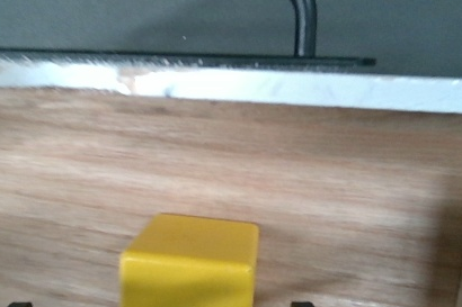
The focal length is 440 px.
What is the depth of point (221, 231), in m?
0.180
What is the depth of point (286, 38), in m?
0.281
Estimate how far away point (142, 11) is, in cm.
29.2
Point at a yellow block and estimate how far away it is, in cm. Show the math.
Position in the image: (188, 298)
Edge pixels: (119, 292), (252, 305)
Span in pixels = sqrt((252 - 119)**2 + (305 - 292)**2) = 134 px
Actual span ~ 4.7 cm
Distance = focal length * actual span / span in pixels = 440 * 4.7 / 134 = 15.4 cm
